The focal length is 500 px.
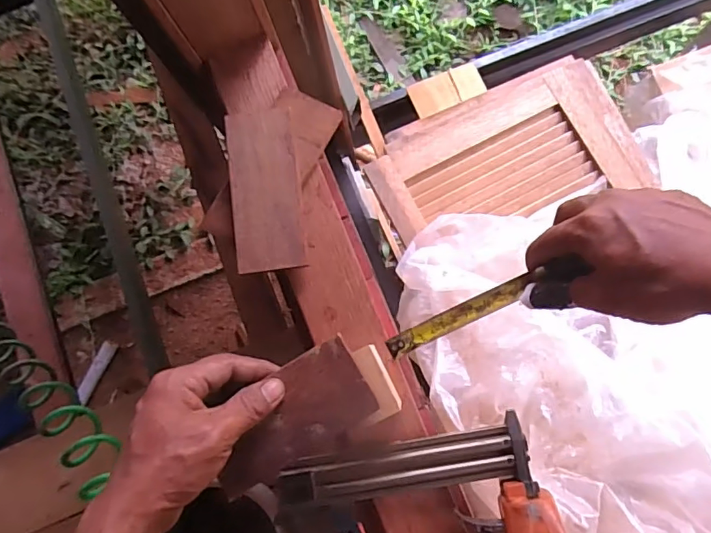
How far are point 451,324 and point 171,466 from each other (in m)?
0.224

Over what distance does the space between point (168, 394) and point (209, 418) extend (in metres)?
0.034

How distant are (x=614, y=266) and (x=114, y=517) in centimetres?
33.4

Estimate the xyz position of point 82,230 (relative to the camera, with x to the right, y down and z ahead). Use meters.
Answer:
(-1.198, -0.160, 2.286)

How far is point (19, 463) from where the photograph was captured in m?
1.195

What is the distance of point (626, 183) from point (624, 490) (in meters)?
0.600

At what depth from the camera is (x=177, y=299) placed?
2171mm

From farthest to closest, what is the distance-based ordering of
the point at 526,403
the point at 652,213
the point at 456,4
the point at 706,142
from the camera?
the point at 456,4
the point at 706,142
the point at 526,403
the point at 652,213

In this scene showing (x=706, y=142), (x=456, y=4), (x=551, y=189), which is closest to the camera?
(x=551, y=189)

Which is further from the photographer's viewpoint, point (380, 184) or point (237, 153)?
point (380, 184)

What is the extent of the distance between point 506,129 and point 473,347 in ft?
1.738

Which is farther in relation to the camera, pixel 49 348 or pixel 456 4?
pixel 456 4

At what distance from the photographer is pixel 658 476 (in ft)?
2.511

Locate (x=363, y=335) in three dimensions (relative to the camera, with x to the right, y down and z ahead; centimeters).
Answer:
(0.8, 6.4, 47.4)

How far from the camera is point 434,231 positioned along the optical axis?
0.949m

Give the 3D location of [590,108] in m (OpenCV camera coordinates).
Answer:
(0.513, -0.345, 1.077)

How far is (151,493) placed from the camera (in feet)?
1.039

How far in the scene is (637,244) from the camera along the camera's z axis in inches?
11.40

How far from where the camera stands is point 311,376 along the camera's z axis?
1.283 feet

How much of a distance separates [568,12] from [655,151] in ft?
3.965

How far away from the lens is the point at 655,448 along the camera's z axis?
725 millimetres

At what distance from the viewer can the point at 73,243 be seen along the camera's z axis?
2.252 m
